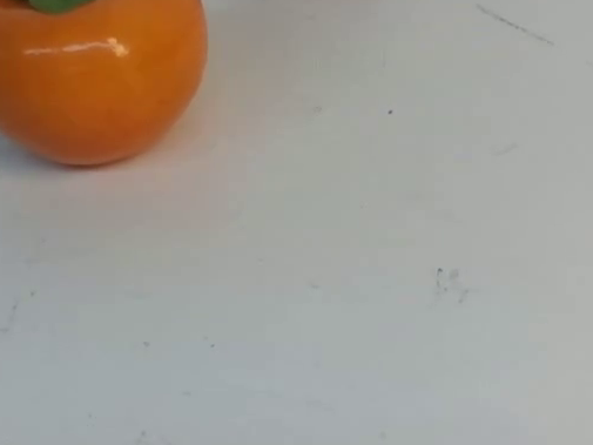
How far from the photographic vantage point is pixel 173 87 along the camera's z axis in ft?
1.147

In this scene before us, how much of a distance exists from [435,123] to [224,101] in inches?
3.05

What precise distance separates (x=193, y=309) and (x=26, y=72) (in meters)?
0.090

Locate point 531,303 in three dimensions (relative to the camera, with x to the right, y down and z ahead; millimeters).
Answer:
(67, 23, 303)

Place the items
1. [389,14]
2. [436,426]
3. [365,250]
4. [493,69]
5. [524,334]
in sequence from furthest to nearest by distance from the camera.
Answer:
[389,14]
[493,69]
[365,250]
[524,334]
[436,426]

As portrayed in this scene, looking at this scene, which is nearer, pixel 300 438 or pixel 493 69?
pixel 300 438

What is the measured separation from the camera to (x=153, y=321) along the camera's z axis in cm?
30.8

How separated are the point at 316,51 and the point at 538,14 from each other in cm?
9.1

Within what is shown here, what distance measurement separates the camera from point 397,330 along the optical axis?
29.9 cm

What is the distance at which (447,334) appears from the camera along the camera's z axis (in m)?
0.296

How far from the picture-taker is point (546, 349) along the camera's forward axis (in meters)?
0.289

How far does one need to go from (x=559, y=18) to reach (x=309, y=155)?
5.09 inches

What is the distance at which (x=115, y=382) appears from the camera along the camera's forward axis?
0.953 feet

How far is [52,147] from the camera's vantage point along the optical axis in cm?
34.9

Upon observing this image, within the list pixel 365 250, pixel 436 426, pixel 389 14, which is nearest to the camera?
pixel 436 426

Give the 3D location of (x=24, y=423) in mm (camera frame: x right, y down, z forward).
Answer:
(-72, 53, 281)

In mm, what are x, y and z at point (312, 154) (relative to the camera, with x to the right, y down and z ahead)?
(6, -23, 365)

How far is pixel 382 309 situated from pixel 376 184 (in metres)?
0.058

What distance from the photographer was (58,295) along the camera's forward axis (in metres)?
0.319

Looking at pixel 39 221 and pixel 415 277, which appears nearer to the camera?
pixel 415 277

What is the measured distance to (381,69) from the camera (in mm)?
404

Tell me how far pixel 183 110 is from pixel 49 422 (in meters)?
0.126

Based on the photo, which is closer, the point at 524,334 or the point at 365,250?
the point at 524,334
